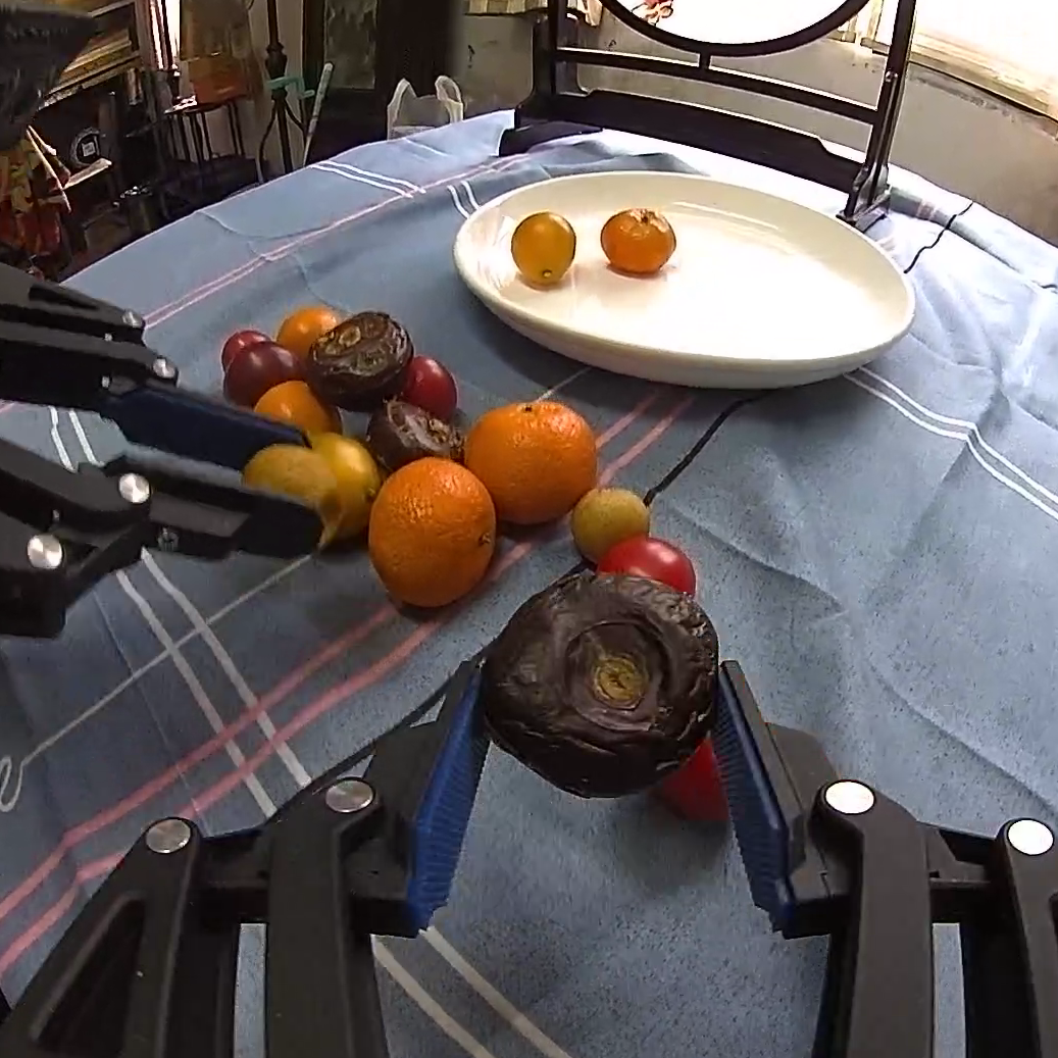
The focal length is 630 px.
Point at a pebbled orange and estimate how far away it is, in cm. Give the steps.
Position in the image: (431, 536)
Edges: (421, 606), (442, 460)
Span in pixels = sqrt((442 - 421)^2 + (606 - 460)^2) = 148 px
Actual span ≈ 4.4 cm
Distance from the camera = focal length * actual span / span in pixels = 630 * 4.4 / 148 = 18.7 cm
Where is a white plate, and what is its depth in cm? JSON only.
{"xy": [770, 292], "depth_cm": 34.2}
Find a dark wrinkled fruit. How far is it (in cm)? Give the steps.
Position in the image: (600, 673)
Edges: (482, 674), (713, 695)
Span in pixels = sqrt((713 - 482)^2 + (695 - 674)^2) = 232 px
Actual span ≈ 4.2 cm
Distance from the camera = focal length * actual span / span in pixels = 630 * 4.2 / 232 = 11.4 cm
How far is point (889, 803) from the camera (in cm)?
7.3
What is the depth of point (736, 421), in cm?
26.0
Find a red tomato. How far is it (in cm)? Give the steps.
Position in the image: (651, 558)
Edges: (609, 551), (694, 572)
Span in pixels = sqrt((694 - 609)^2 + (572 - 551)^2) = 88 px
Actual span ≈ 2.6 cm
Distance from the camera = focal length * actual span / span in pixels = 630 * 2.6 / 88 = 18.6 cm
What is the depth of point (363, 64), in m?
1.319
